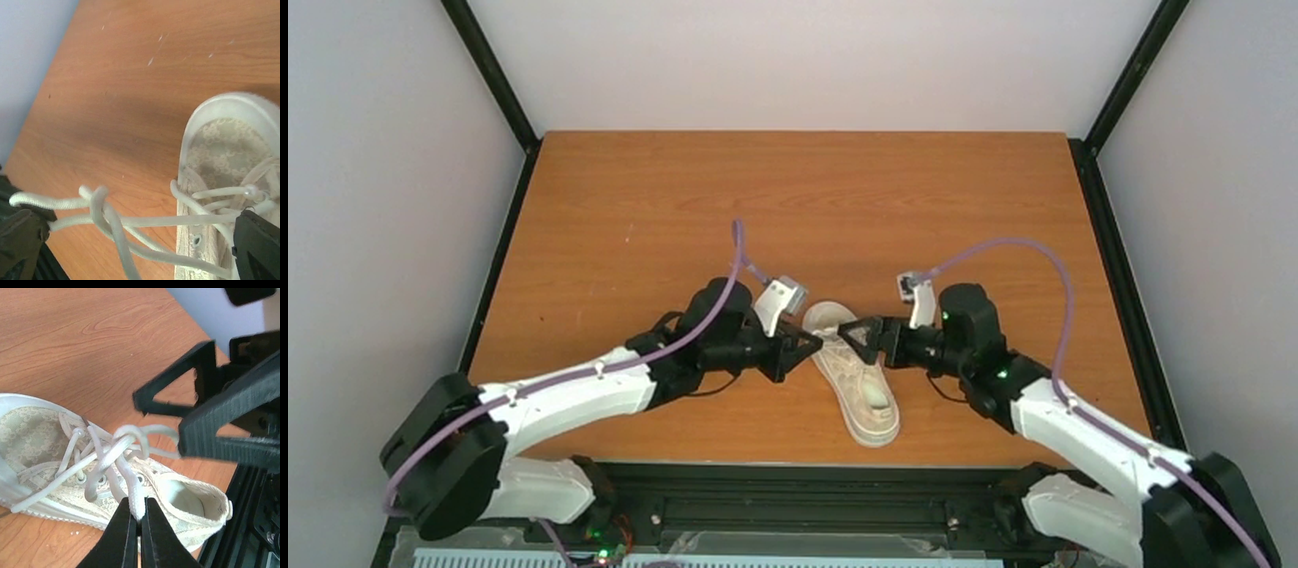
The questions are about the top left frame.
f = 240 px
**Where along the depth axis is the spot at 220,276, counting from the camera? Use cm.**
approximately 14.1 cm

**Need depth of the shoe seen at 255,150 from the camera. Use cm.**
approximately 16.7 cm

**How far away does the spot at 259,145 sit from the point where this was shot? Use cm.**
approximately 16.2 cm

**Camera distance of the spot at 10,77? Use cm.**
approximately 64.7 cm

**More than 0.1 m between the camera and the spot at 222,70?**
yes

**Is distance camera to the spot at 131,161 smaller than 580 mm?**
yes

